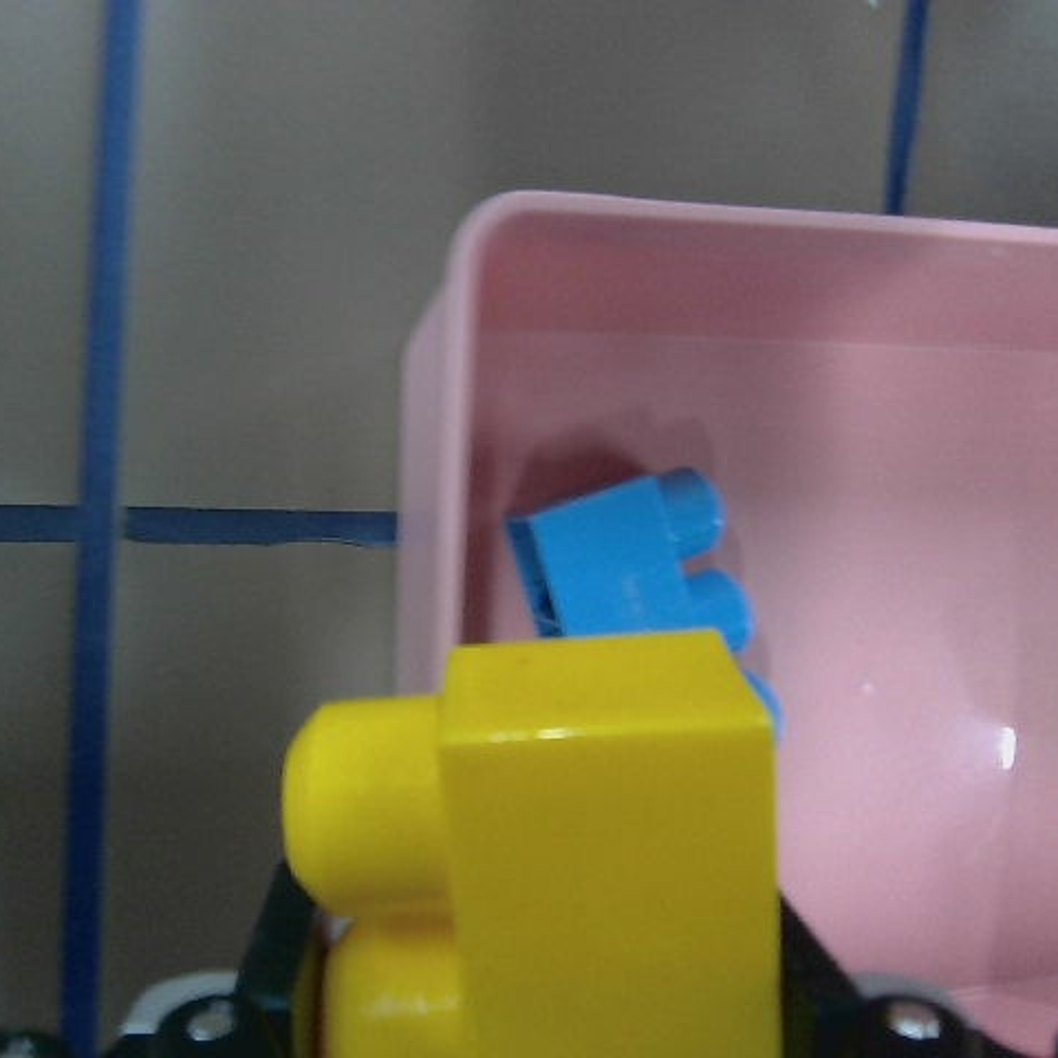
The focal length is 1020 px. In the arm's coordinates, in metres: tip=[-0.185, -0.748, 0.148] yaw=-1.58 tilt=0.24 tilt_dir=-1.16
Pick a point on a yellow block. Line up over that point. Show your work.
Yellow block: at (600, 862)
Spot straight below the gripper: (530, 899)
Offset right in the image ≈ -0.003 m
Offset up in the image ≈ 0.019 m
Image right, in the arm's axes = (cos(yaw), sin(yaw)) = (cos(-1.58), sin(-1.58)) = (-0.009, -1.000)
Image up, in the arm's axes = (-sin(yaw), cos(yaw)) = (1.000, -0.009)
Move = offset right · image right + offset up · image up = -0.003 · (-0.009, -1.000) + 0.019 · (1.000, -0.009) = (0.019, 0.003) m
Goal = tip + move = (-0.185, -0.748) + (0.019, 0.003) = (-0.166, -0.745) m
Distance to move = √(0.019² + 0.003²) = 0.019 m
Lined up before moving (within 0.02 m)? 0.019 < 0.02, so yes
